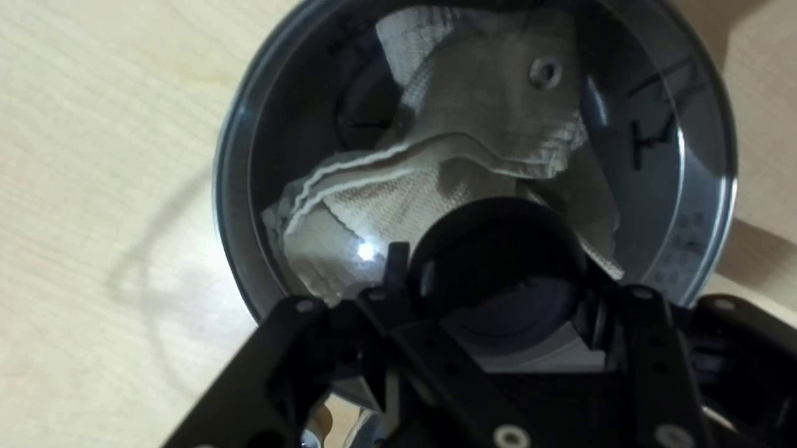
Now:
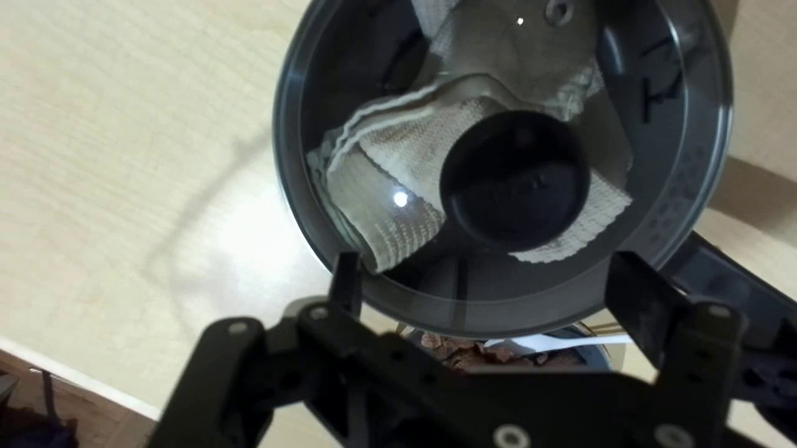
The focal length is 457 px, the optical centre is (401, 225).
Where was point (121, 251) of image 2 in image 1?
[53, 319]
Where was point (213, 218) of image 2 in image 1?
[156, 282]
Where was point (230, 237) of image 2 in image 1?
[176, 302]
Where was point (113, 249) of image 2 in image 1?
[43, 317]
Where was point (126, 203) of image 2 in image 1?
[58, 266]
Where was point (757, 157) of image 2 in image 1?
[739, 212]
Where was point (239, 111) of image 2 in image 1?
[184, 167]
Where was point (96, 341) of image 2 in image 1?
[24, 418]
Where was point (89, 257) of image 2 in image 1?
[15, 326]
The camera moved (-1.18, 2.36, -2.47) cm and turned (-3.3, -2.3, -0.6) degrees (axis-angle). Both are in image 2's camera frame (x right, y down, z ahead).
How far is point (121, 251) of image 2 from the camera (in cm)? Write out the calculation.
Same point in image 1: (53, 319)
Lens distortion: small
Corrected for the turn = (53, 319) rotated by (3.3, 2.3, 0.6) degrees = (84, 286)
Shift in x = 84 - 121 = -37 px
Pixels from centre = 84 - 401 = -317 px
Depth = (focal length * move right - pixels from centre * move ahead) / shift = (457 * (-1.18) - (-317) * (-2.47)) / (-37) = (-539.26 - 782.99) / (-37) = -1322.25 / (-37) = 35.7 cm
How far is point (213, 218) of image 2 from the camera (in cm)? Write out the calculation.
Same point in image 1: (156, 282)
Lens distortion: small
Corrected for the turn = (156, 282) rotated by (3.3, 2.3, 0.6) degrees = (180, 252)
Shift in y = 252 - 218 = 34 px
Pixels from centre = 252 - 225 = 27 px
Depth = (focal length * move down - pixels from centre * move ahead) / shift = (457 * 2.36 - 27 * (-2.47)) / 34 = (1078.52 - (-66.69)) / 34 = 1145.21 / 34 = 33.7 cm
